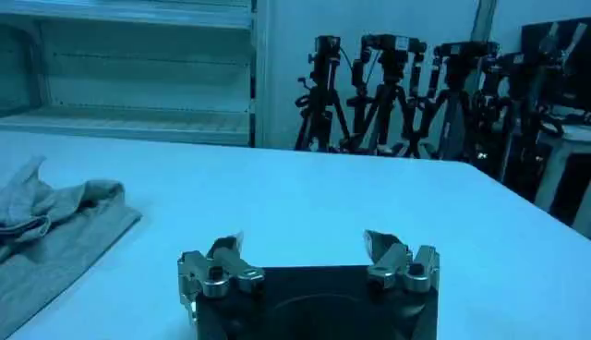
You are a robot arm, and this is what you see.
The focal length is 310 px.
* **depth of the point at column 324, row 44:** 93 centimetres
* **the point at column 74, row 321 ↔ the point at column 324, row 44 distance:** 90 centimetres
* **distance the point at column 123, row 248 to the point at column 110, row 321:** 8 centimetres
